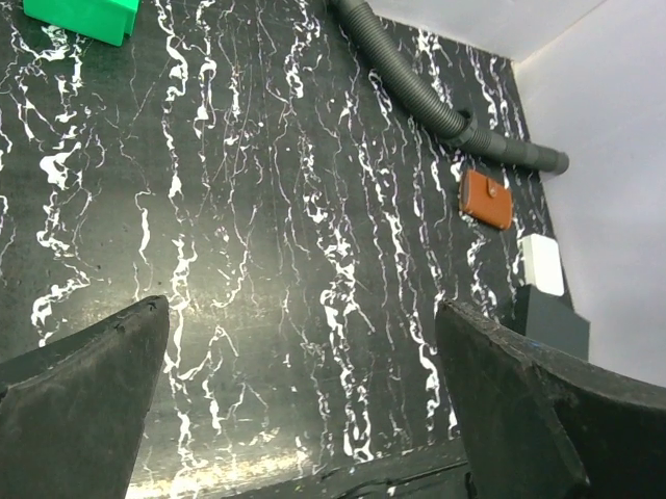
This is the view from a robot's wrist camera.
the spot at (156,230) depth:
49.4 cm
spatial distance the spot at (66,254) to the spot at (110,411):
40.0 cm
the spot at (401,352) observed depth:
62.2 cm
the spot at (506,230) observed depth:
81.6 cm
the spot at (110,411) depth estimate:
10.4 cm
